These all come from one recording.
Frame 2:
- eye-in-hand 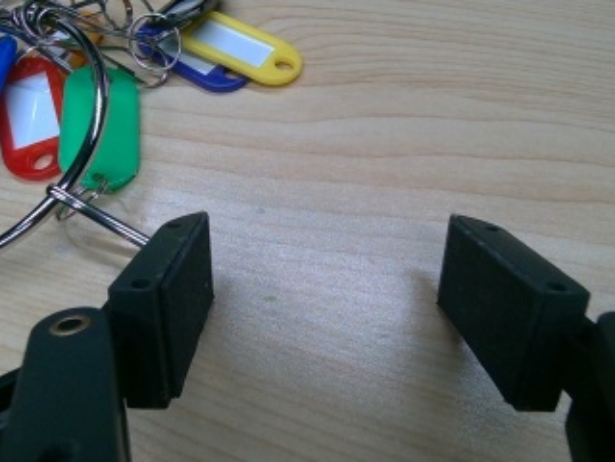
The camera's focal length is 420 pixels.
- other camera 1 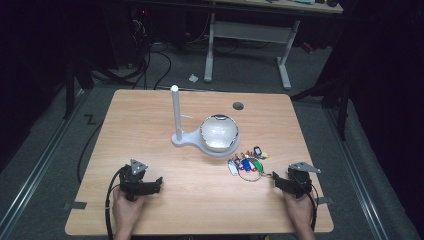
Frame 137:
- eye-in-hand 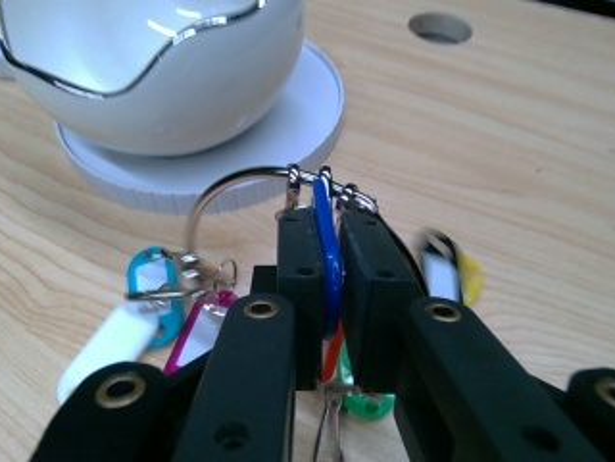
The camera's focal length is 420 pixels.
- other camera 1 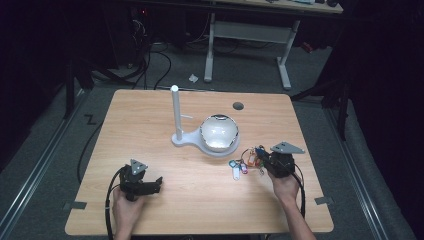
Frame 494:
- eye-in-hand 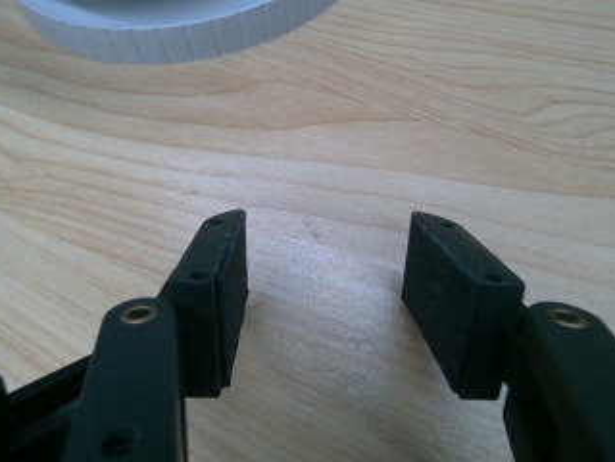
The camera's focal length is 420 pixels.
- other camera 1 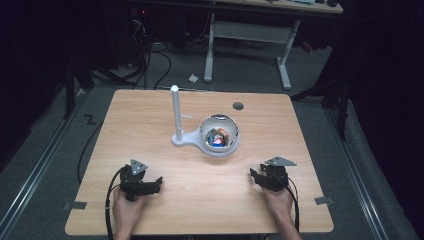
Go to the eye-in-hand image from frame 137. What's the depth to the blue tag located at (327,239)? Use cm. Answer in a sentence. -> The distance between the camera and the blue tag located at (327,239) comes out to 9.8 cm.
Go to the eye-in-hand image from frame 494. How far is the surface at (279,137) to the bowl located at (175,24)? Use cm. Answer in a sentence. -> Between the surface at (279,137) and the bowl located at (175,24), the distance is 6.0 cm.
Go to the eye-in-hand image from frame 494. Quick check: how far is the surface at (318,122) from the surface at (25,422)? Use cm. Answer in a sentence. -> The vector from the surface at (318,122) to the surface at (25,422) has a length of 11.6 cm.
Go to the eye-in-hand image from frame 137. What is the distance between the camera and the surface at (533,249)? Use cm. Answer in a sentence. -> The surface at (533,249) lies at roughly 20.6 cm from the camera.
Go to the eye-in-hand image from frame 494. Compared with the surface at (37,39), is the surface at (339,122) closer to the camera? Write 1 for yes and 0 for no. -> 1
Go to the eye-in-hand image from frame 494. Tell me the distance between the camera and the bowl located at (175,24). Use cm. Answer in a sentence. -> The z-distance from the camera to the bowl located at (175,24) is 15.2 cm.
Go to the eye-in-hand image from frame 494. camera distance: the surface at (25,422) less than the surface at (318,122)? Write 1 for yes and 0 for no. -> 1
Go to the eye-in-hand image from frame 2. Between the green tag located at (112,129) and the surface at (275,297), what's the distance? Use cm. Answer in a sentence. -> The distance separating the green tag located at (112,129) and the surface at (275,297) is roughly 7.2 cm.
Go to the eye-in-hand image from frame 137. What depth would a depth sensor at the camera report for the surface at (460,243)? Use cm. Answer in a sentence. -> The depth of the surface at (460,243) is 20.6 cm.
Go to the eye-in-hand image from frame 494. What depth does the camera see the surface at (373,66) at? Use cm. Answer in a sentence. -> The depth of the surface at (373,66) is 15.7 cm.
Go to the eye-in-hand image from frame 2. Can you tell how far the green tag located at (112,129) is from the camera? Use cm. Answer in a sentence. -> The distance between the camera and the green tag located at (112,129) comes out to 12.4 cm.
